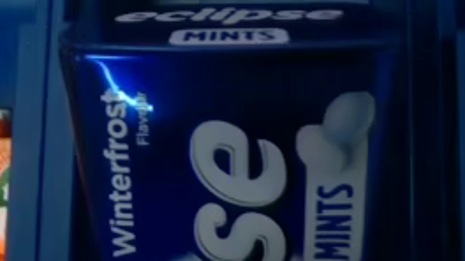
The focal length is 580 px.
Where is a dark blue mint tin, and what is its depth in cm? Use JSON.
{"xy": [229, 96], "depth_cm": 6.3}
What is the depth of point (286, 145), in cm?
6.4
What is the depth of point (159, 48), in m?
0.06
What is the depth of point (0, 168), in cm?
18.0
